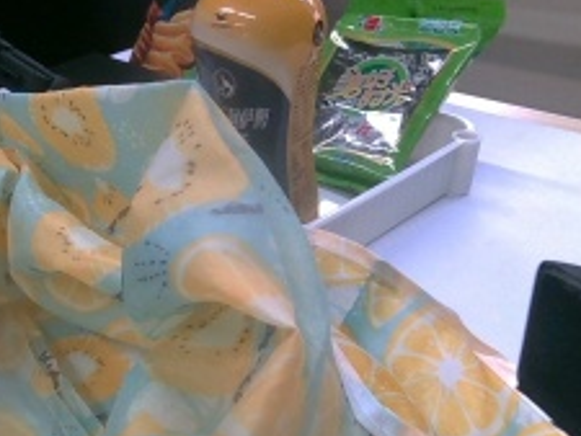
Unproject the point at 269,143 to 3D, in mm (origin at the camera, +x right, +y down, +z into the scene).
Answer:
(-10, -34, 261)

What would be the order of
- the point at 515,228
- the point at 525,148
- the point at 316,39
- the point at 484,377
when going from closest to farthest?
the point at 484,377
the point at 316,39
the point at 515,228
the point at 525,148

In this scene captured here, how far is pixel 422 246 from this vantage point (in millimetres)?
318

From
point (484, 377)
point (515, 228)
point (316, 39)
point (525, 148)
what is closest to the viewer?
point (484, 377)

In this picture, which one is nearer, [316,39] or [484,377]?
[484,377]

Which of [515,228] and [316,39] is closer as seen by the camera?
[316,39]

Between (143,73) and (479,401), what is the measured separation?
0.36 meters

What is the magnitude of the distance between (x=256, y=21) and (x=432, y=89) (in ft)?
0.55

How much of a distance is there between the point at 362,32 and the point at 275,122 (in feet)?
0.62

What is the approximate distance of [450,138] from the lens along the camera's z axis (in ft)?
1.22

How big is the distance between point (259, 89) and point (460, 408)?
0.484ft

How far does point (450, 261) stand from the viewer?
0.31 metres

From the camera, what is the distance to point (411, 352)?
0.640 ft

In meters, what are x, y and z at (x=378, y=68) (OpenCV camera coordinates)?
(0.057, -0.100, 0.396)

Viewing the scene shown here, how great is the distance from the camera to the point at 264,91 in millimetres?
247

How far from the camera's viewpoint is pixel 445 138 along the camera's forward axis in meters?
0.37

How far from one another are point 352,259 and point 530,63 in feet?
4.58

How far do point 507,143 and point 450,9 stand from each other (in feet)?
0.34

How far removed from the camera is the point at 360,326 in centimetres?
20.6

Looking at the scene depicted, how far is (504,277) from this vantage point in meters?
0.29

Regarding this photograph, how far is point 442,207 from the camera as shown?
13.89 inches

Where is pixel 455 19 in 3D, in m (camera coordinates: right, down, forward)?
(0.102, -0.126, 0.382)
